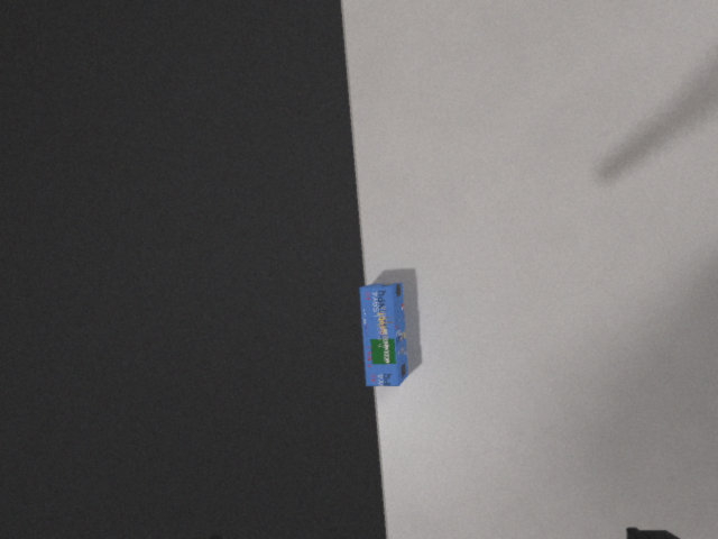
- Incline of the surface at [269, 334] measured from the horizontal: 0 deg
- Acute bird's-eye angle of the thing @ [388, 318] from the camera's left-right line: 86 deg
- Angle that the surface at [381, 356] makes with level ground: 0 deg
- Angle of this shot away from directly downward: 17 deg
